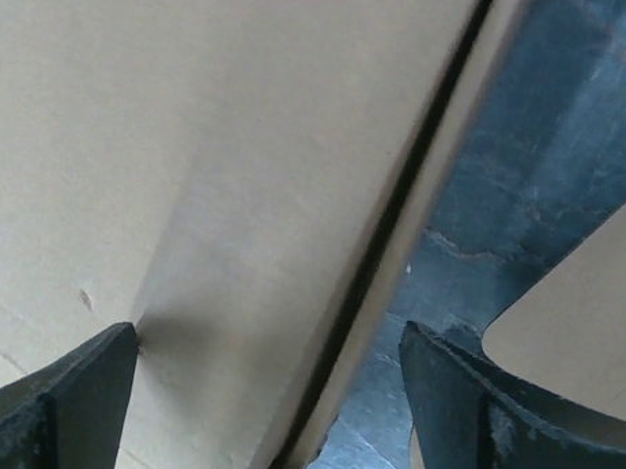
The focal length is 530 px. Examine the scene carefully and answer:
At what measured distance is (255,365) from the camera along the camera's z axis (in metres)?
0.142

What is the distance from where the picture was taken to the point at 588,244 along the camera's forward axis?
0.529 feet

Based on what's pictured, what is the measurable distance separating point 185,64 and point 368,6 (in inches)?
1.94

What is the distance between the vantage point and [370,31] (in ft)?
0.400

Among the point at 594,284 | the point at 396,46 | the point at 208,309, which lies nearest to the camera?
the point at 396,46

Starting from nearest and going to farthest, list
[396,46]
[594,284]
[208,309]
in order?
[396,46] → [208,309] → [594,284]

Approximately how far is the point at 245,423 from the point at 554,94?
141mm

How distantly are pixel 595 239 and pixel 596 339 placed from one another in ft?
0.125

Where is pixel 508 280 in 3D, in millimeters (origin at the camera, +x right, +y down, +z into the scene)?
(70, 17, 196)

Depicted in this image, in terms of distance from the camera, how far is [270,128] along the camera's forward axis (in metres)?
0.133

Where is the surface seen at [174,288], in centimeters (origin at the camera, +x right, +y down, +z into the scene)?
(-3.9, 1.6, 14.9)

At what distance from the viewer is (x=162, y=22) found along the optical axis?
0.464 ft

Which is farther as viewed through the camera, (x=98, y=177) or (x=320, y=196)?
(x=98, y=177)

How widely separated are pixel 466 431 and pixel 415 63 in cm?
7.7

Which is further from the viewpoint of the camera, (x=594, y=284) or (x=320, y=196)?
(x=594, y=284)

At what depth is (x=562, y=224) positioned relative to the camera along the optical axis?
0.610 feet

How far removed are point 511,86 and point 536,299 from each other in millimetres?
71

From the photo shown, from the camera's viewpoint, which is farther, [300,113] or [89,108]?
[89,108]

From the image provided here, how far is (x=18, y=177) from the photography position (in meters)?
0.168

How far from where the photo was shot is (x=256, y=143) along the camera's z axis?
5.29 inches

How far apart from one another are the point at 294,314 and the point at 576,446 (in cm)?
7.9

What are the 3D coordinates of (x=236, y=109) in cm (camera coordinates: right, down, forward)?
(-2.0, -3.1, 13.6)

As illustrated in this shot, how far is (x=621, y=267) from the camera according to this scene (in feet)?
0.552
